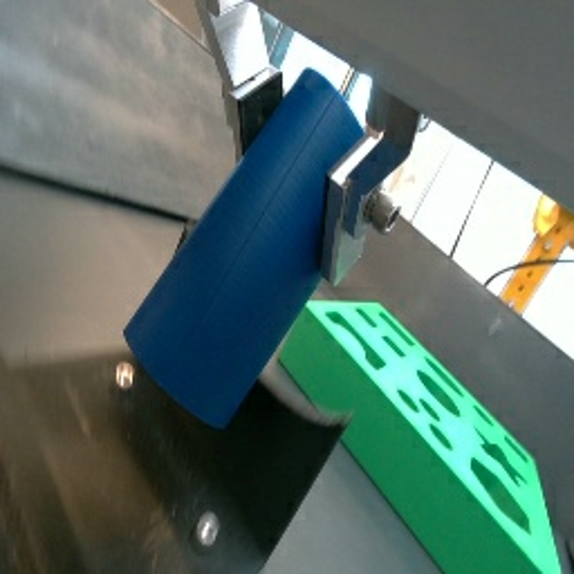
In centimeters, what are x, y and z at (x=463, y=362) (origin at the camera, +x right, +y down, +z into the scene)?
(26.6, 8.2, 50.7)

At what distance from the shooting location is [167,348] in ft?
0.383

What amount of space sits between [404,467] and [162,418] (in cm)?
18.3

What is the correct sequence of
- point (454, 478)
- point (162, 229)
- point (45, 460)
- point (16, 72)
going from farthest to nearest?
point (162, 229) → point (16, 72) → point (454, 478) → point (45, 460)

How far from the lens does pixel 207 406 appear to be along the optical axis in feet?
0.400

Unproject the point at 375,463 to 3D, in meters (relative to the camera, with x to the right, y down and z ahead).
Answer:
(0.075, 0.105, 0.277)

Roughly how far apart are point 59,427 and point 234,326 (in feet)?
0.309

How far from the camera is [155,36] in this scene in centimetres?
42.7

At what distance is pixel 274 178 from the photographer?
0.397 feet

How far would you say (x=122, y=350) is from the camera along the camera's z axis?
0.677ft

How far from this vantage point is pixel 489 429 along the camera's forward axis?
15.02 inches

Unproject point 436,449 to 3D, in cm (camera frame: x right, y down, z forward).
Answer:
(11.5, 9.0, 25.6)

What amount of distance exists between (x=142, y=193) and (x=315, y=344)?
0.222 metres

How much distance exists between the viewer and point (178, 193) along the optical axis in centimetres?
42.0

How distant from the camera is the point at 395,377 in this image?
0.316 meters

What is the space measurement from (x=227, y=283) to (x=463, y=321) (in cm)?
49.5

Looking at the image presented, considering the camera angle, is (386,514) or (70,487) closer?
(70,487)

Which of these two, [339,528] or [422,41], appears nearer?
[422,41]

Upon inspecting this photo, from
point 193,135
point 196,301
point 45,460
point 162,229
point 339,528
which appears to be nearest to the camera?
point 196,301

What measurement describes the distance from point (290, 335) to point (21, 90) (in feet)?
0.897

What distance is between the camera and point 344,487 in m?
0.252

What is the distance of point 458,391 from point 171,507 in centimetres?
38.2

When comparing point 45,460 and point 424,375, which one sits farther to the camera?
point 424,375
